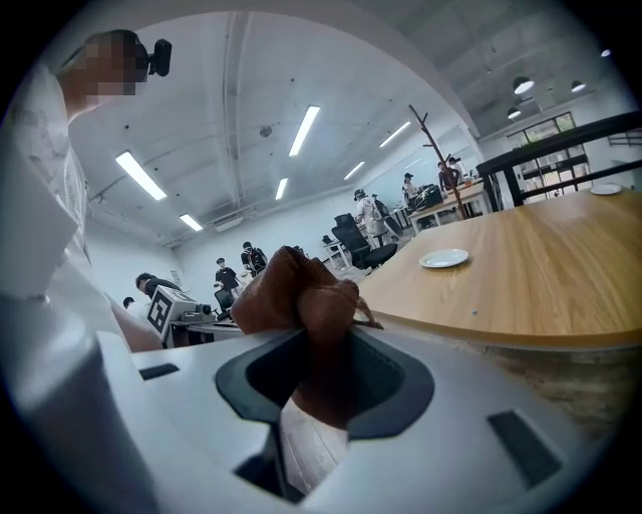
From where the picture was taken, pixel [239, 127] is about 208.8cm away.
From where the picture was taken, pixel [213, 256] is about 439.5cm away.
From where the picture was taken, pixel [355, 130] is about 382.4cm away.
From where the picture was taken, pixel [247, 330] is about 10.3cm away.
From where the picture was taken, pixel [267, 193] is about 491.9cm away.
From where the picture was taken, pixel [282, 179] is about 387.3cm away.
